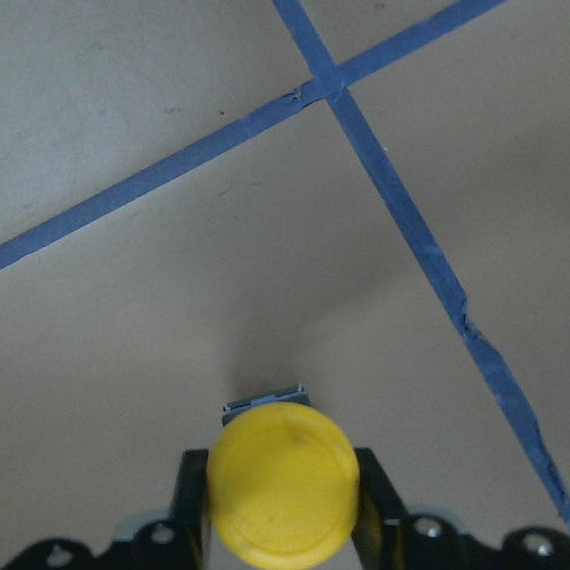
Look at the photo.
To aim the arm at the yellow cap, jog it 0.0 inches to the right and 0.6 inches up.
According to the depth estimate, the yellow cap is 5.5 inches from the camera.
